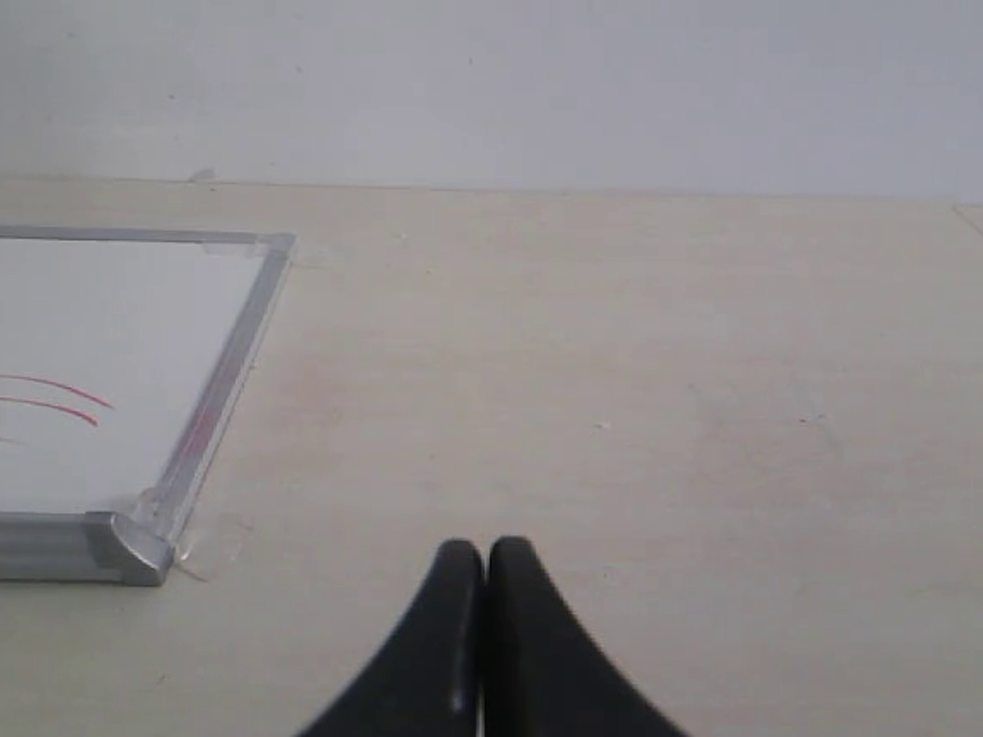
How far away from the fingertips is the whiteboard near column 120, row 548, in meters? 0.242 m
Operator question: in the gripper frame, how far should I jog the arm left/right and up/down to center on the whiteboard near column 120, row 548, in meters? left 0.136 m and down 0.099 m
